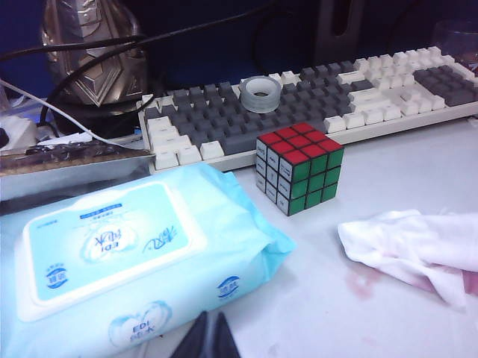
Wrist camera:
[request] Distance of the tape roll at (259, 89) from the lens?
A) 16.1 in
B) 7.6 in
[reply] A)
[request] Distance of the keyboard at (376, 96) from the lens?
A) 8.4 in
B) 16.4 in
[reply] B)
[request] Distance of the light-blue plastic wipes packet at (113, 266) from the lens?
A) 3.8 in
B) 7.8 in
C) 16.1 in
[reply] B)
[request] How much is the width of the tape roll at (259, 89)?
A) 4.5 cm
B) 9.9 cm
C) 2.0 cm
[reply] A)
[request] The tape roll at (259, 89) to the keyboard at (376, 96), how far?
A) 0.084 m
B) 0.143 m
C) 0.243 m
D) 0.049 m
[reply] B)
